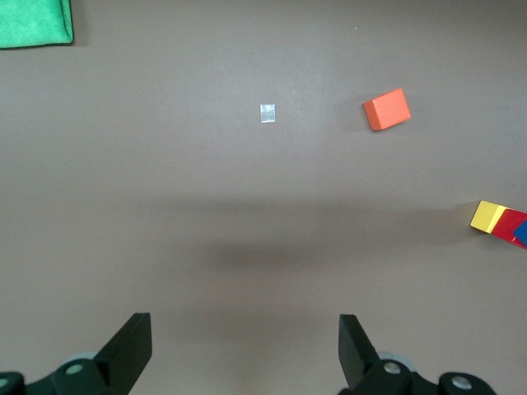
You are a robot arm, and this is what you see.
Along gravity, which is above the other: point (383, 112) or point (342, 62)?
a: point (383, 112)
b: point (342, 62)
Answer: a: point (383, 112)
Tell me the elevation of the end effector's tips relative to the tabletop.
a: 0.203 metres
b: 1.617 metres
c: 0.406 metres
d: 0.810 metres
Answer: c: 0.406 metres
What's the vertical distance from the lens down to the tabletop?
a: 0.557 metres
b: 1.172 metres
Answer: a: 0.557 metres
